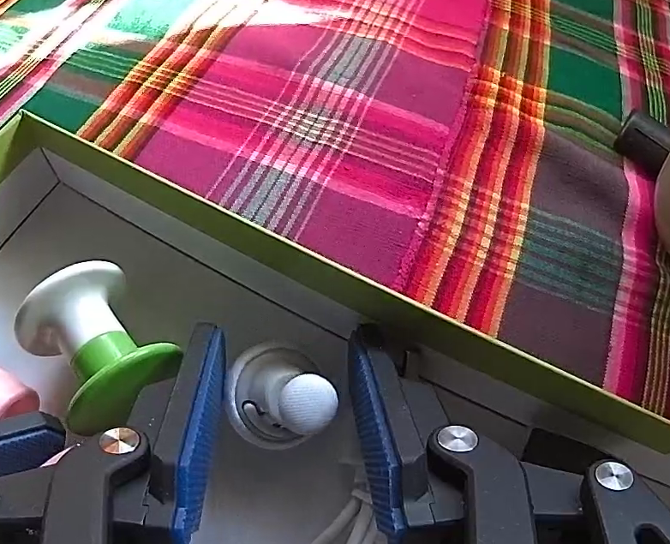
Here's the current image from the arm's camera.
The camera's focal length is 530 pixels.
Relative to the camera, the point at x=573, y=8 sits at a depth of 22.7 centimeters.
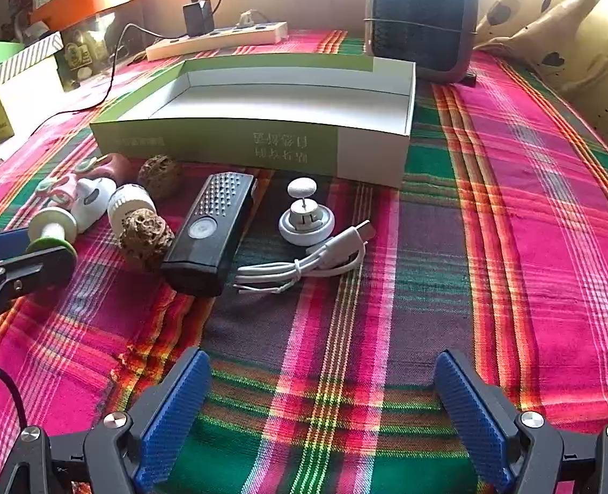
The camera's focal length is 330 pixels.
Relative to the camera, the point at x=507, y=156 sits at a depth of 20.8 centimeters.
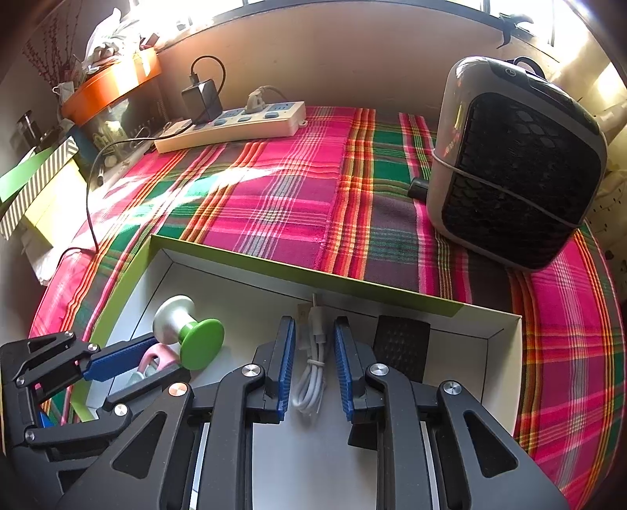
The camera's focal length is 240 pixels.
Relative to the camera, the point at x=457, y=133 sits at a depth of 9.9 centimeters.
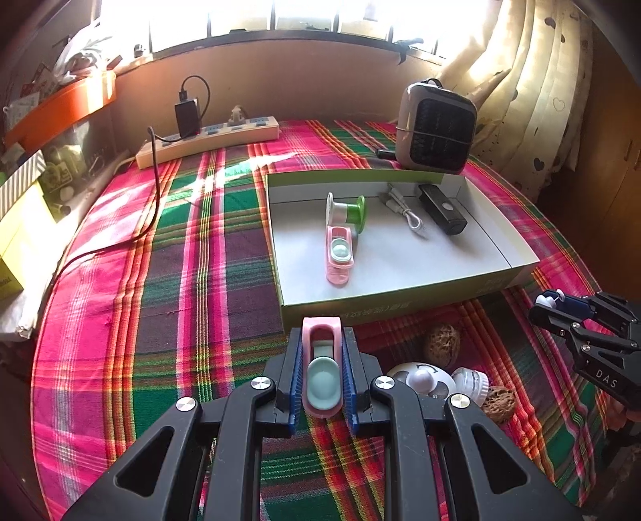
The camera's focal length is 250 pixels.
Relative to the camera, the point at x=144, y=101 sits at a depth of 34.0 centimeters.
